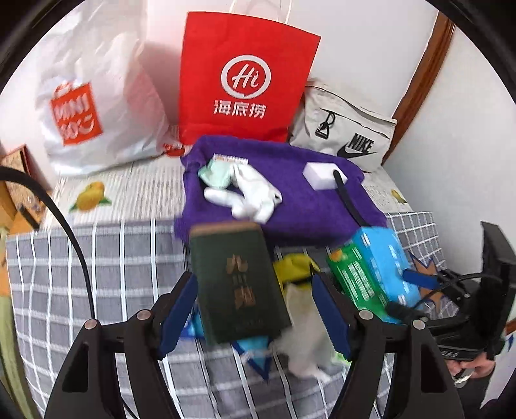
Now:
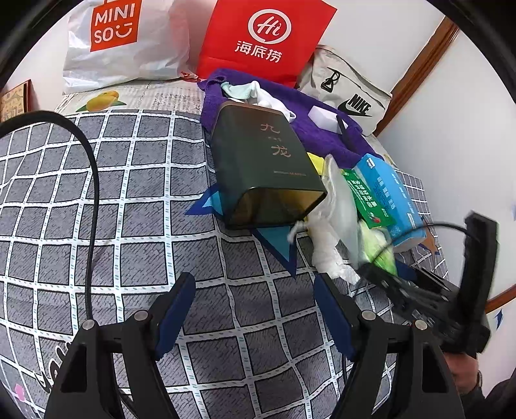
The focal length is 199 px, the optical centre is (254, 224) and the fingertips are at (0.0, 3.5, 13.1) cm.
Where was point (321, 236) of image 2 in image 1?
[295, 352]
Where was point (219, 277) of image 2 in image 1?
[204, 388]
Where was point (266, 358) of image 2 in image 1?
out of view
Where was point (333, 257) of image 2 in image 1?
[307, 366]
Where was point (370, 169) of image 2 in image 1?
[366, 248]
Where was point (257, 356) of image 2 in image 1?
out of view
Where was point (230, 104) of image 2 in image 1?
[195, 235]
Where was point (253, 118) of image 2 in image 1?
[220, 245]
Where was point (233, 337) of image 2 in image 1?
out of view
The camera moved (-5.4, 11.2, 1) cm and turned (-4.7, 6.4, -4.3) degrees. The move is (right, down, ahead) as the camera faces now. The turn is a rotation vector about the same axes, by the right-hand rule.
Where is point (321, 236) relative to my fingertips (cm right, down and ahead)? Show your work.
Match in image 1: (295, 352)
Lens distortion: too large to triangulate
Depth by eye: about 18.4 cm
Right of the camera: about 6.4 cm
Down from the camera: about 1.2 cm
From the fingertips = (right, down, depth) - fingertips = (6.4, 1.2, 18.4) - (0.0, 3.5, 13.1) = (6.4, -2.3, 5.3) cm
Would closing now pinch that exact spot? no
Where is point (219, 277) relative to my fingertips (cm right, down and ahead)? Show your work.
Match in image 1: (204, 388)
Lens distortion: too large to triangulate
Depth by eye: about 14.2 cm
Right of the camera: about -2.6 cm
Down from the camera: about 4.0 cm
From the fingertips = (right, down, depth) - fingertips = (-2.6, 4.0, 14.2) - (0.0, 3.5, 13.1) = (-2.6, 0.5, 1.1) cm
Would closing now pinch that exact spot? maybe
